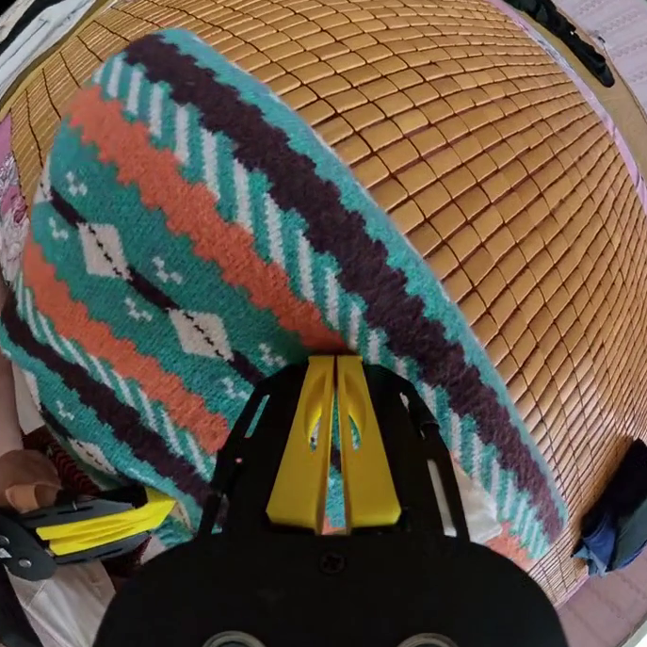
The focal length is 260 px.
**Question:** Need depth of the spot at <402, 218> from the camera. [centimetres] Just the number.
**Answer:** 19.9

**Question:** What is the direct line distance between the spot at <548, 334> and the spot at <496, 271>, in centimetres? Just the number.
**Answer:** 9.7

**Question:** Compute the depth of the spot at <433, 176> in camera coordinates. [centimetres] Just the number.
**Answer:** 20.3

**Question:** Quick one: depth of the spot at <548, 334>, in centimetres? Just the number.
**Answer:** 21.6

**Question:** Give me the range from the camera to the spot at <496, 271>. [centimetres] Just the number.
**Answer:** 21.0

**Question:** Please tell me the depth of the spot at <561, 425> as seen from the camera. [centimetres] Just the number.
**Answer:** 21.7

